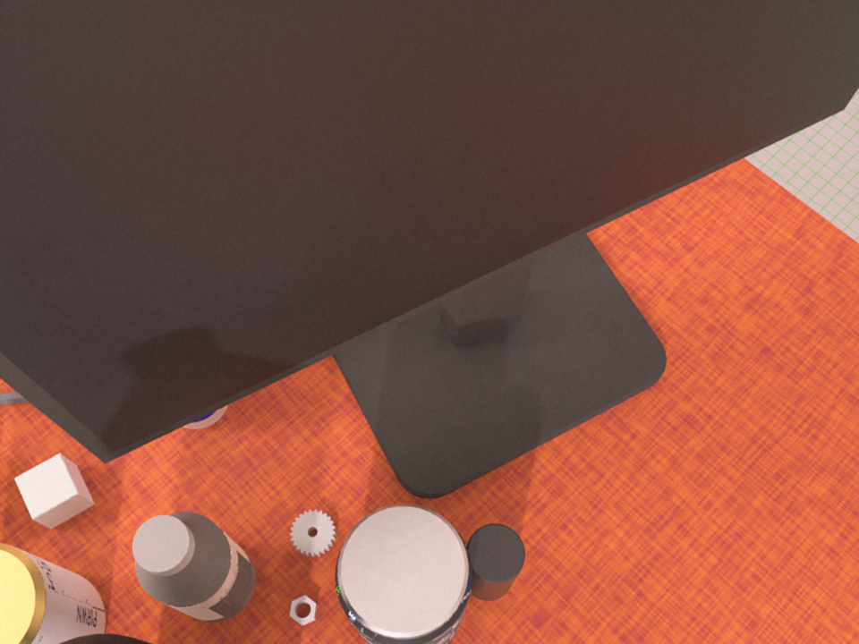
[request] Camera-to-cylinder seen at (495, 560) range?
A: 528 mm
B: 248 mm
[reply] A
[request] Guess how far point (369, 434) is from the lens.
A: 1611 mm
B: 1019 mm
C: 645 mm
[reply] C
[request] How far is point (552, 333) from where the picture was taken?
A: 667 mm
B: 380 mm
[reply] A
